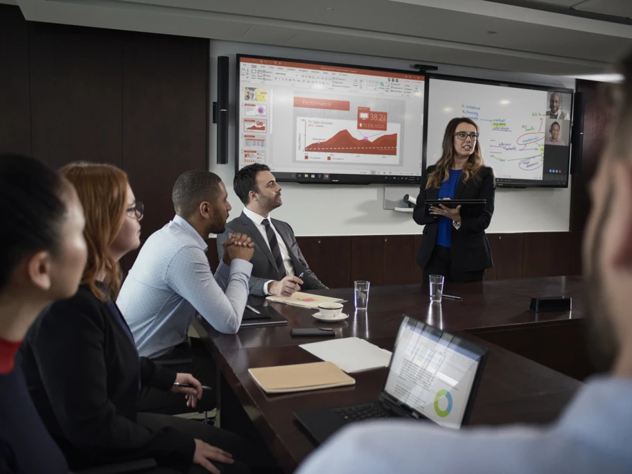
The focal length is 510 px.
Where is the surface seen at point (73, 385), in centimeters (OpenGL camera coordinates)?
(-55, -34, -116)

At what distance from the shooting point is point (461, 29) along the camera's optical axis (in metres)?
4.02

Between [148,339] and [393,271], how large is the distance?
10.7ft

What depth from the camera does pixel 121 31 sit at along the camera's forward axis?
4.00m

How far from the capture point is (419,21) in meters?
3.82

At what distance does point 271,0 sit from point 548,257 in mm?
4034

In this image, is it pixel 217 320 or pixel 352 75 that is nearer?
pixel 217 320

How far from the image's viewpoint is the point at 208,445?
1435 mm

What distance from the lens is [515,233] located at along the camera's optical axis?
5427mm

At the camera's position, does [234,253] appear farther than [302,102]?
No

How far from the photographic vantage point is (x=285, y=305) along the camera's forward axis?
7.51 ft

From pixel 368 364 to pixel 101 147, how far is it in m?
3.34

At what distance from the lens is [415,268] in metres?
5.02

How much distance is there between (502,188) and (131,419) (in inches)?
190

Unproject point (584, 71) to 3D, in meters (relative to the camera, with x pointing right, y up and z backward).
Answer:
(2.73, 1.69, -5.22)

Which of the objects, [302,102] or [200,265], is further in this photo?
[302,102]

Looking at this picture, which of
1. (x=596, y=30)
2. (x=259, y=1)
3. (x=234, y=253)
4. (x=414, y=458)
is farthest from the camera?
(x=596, y=30)

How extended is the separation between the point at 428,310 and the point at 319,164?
8.56 ft

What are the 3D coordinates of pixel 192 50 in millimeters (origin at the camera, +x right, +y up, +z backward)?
(-1018, 1538, -4194)

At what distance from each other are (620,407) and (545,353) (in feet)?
6.65

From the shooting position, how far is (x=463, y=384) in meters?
1.01

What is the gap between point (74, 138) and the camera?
3982mm

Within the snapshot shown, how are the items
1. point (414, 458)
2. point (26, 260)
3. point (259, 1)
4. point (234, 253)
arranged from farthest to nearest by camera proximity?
point (259, 1) → point (234, 253) → point (26, 260) → point (414, 458)
